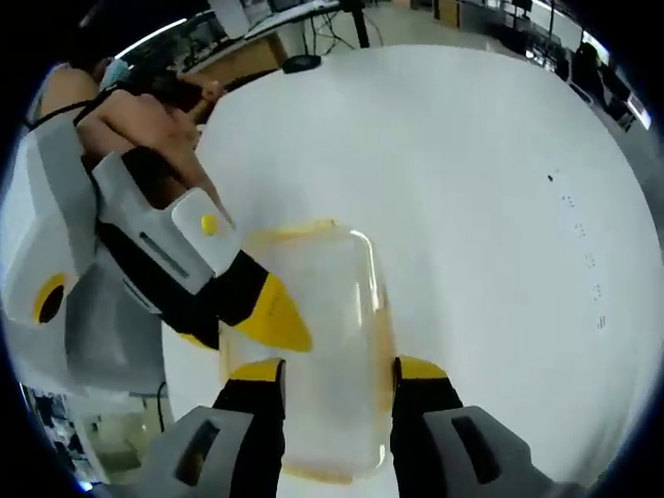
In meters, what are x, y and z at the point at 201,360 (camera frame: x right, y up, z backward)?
(-0.163, -0.132, -0.212)

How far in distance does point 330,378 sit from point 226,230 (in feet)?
0.556

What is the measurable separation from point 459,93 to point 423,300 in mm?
359

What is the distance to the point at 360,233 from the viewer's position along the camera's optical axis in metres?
0.218

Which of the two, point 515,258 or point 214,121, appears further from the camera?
point 214,121

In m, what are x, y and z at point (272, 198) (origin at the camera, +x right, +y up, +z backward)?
(-0.077, 0.069, -0.261)

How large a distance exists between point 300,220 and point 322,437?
23.2 cm

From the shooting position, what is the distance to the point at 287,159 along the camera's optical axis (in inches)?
10.94

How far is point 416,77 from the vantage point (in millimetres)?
295

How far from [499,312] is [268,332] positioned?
20.1cm

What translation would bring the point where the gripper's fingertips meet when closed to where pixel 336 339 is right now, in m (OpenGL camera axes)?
(-0.009, -0.023, -0.063)

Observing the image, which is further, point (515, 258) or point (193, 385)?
point (193, 385)

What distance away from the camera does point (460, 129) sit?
0.235 m

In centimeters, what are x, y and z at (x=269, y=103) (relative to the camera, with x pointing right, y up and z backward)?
(-13.2, 30.7, -35.7)

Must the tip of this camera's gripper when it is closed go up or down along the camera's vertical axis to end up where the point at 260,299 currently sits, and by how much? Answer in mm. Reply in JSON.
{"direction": "up", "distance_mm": 38}

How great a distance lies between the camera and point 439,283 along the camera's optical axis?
18.5 centimetres

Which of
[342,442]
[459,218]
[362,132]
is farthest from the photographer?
[362,132]

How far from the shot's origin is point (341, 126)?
278 mm

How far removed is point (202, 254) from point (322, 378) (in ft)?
0.557

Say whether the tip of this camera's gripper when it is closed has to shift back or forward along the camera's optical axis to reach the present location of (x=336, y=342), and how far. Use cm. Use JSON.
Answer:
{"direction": "forward", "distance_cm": 6.2}

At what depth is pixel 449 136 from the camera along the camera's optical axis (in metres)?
0.233

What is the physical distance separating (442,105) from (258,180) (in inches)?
12.01

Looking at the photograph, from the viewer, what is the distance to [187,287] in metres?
0.062

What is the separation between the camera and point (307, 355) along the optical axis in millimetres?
191

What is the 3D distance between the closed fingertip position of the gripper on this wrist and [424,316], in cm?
8.6

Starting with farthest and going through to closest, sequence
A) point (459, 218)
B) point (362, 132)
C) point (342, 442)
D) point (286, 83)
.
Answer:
1. point (286, 83)
2. point (362, 132)
3. point (459, 218)
4. point (342, 442)

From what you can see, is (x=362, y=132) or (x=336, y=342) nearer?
(x=336, y=342)
